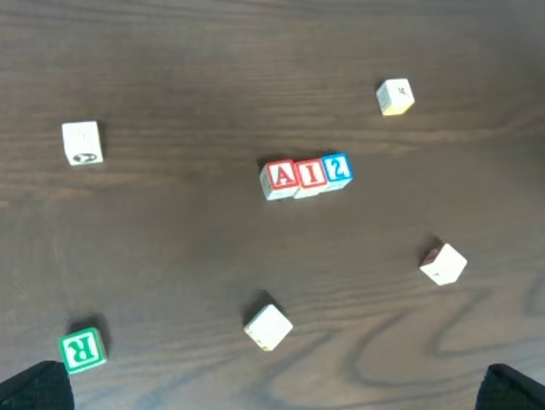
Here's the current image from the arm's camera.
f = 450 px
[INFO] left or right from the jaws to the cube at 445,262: right
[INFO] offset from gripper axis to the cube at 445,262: 7 inches right, 6 inches down
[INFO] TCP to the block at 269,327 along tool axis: 10 inches
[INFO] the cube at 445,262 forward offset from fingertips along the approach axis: 13 inches
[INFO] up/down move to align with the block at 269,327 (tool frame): 7 inches down
